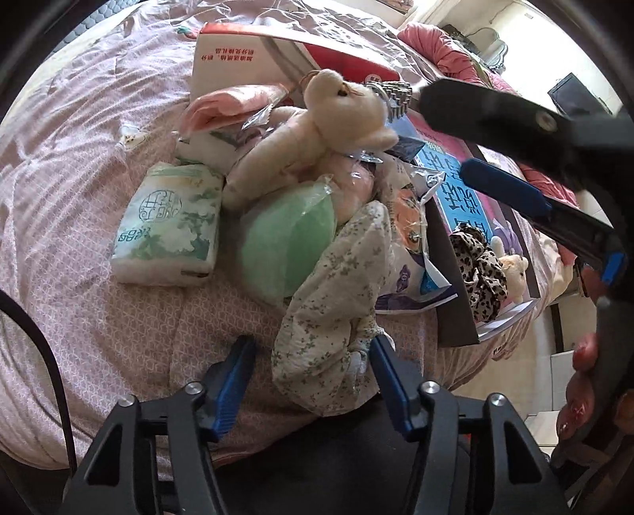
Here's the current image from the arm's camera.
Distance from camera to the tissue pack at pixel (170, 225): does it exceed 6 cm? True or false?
True.
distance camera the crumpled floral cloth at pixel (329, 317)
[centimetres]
9.6 cm.
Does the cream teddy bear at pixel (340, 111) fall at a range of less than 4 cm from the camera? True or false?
False.
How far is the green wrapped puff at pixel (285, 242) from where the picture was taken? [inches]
3.9 in.
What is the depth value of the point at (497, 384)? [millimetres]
937 mm.
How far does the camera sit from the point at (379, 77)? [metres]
0.154 m.
